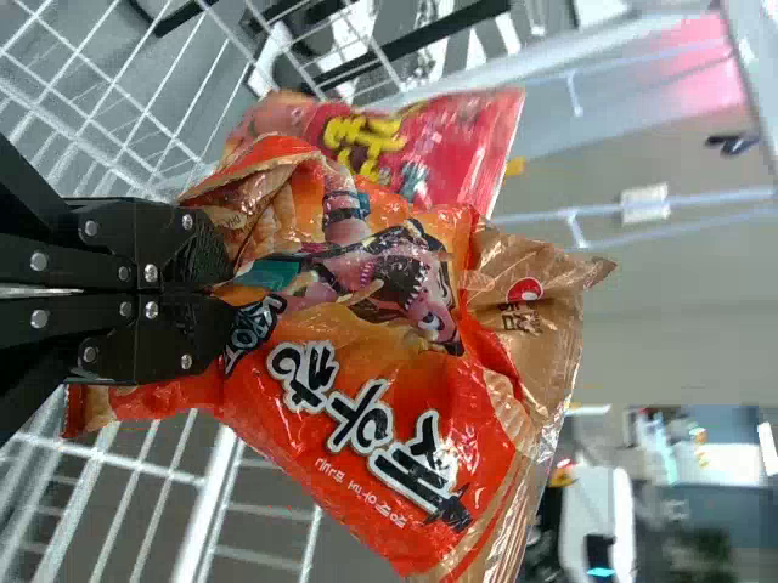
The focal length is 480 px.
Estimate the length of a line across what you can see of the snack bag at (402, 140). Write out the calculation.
True size ≈ 18.9 cm
Endpoints: (242, 122), (507, 153)
Size in the image = sqrt((507 - 242)^2 + (153 - 122)^2) = 267 px
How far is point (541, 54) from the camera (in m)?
0.383
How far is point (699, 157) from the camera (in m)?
1.402
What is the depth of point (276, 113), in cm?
33.1
